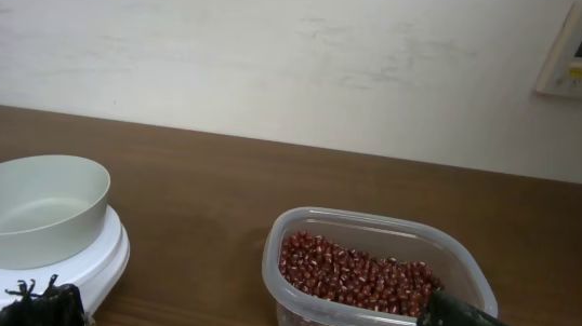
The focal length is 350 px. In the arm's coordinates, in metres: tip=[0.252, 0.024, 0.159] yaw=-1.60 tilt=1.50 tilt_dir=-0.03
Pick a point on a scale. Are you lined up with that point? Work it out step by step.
Scale: pixel (88, 269)
Where the gripper would land if lowered vertically: below the picture
Error right in the picture ≈ -0.127 m
Error up in the picture ≈ 0.141 m
Picture right, in the arm's axes = (cos(yaw), sin(yaw)) = (cos(-1.60), sin(-1.60)) = (-0.029, -1.000)
Picture up, in the arm's axes = (-sin(yaw), cos(yaw)) = (1.000, -0.029)
Move = error right × picture right + error up × picture up = -0.127 × (-0.029, -1.000) + 0.141 × (1.000, -0.029) = (0.145, 0.123) m
Target = tip + move = (0.252, 0.024) + (0.145, 0.123) = (0.397, 0.147) m
Distance to move = √(0.145² + 0.123²) = 0.190 m
Lined up (within 0.02 m)? 0.190 ≥ 0.02, so no
